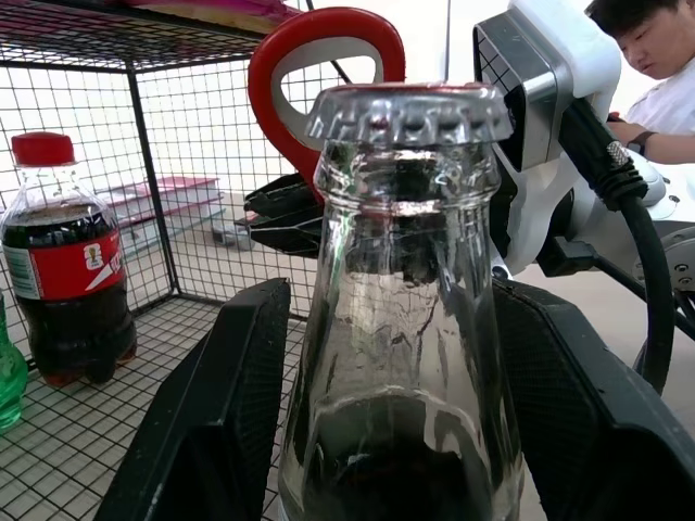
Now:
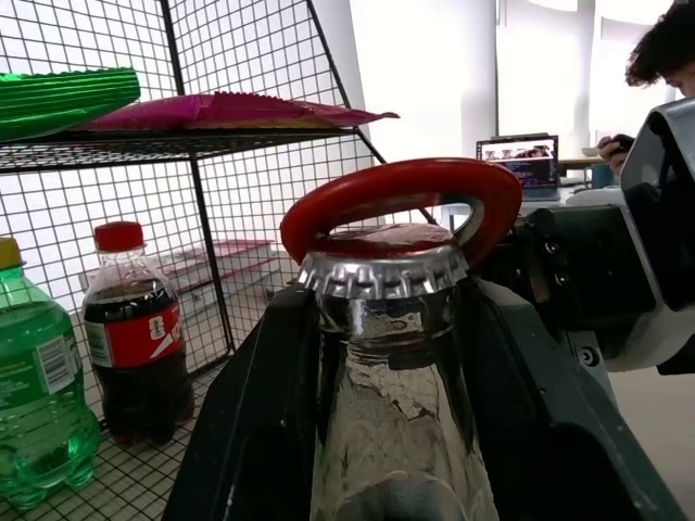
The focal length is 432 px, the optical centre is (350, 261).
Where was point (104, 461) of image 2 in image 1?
[34, 402]
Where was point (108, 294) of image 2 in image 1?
[31, 217]
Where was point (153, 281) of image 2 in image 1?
[88, 205]
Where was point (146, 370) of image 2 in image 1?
[81, 304]
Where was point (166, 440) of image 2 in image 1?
[106, 379]
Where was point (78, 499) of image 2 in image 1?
[5, 442]
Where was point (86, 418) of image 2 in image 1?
[10, 356]
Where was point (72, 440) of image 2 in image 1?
out of view
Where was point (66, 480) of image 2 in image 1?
out of view
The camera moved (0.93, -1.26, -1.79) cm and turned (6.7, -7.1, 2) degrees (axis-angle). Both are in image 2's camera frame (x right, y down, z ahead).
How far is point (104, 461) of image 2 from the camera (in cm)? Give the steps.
Same point in image 1: (34, 402)
Lens distortion: small
With the camera's turn undone = (34, 402) rotated by (-6.7, 7.1, -2) degrees = (103, 457)
Shift in y = 457 - 461 = -4 px, too small to triangulate
Estimated depth ≈ 29.6 cm
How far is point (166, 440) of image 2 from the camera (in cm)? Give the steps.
Same point in image 1: (106, 379)
Lens distortion: small
With the camera's turn undone = (106, 379) rotated by (-6.7, 7.1, -2) degrees = (169, 434)
Shift in y = 434 - 440 = -6 px, too small to triangulate
Estimated depth ≈ 31.7 cm
